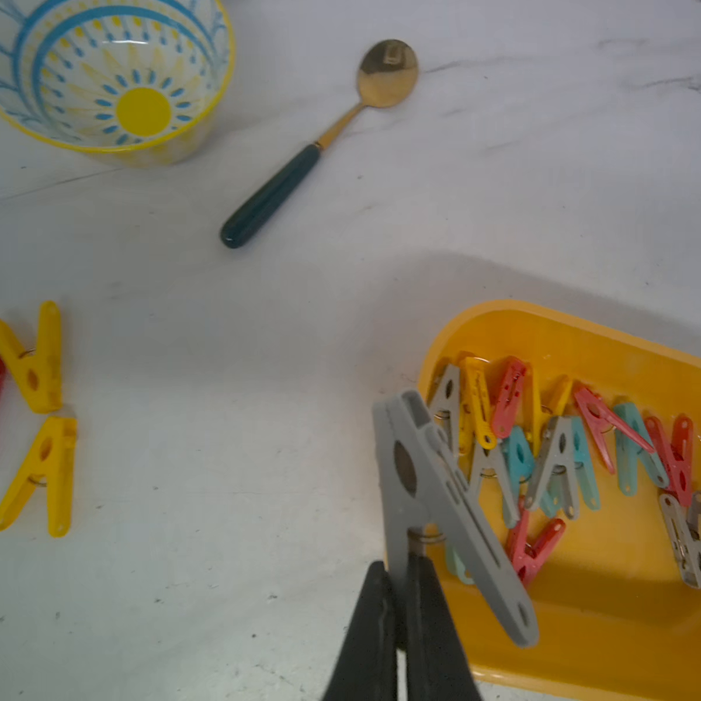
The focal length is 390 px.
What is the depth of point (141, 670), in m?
0.20
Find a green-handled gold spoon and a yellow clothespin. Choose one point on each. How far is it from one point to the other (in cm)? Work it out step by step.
Green-handled gold spoon: at (387, 71), depth ≈ 26.9 cm
Yellow clothespin: at (36, 371), depth ≈ 20.2 cm
Offset in the image plane ≈ 26.1 cm
Depth offset = 26.9 - 20.2 = 6.7 cm
Distance = √(offset in the image plane² + depth offset²) = √(26.1² + 6.7²) = 26.9 cm
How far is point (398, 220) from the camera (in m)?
0.26
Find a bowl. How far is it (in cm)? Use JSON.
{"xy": [106, 76], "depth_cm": 23.4}
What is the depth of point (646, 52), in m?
0.33
